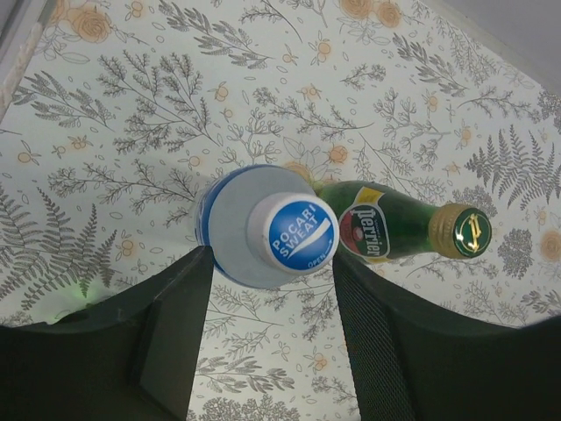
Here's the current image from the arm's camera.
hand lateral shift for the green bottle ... right: 7.0 centimeters
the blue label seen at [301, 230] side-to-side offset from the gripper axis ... right: 1.1 centimeters
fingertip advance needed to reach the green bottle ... 4.7 centimeters
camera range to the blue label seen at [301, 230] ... 12.0 centimeters
